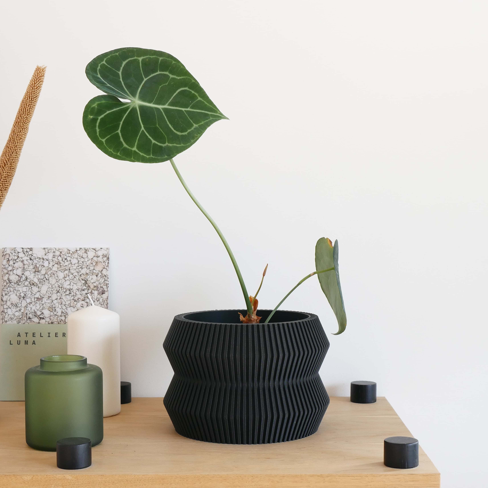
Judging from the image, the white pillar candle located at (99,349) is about fourteen centimetres long.
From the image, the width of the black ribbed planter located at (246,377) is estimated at seventeen centimetres.
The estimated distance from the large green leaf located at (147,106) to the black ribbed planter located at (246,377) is thirty-three centimetres.
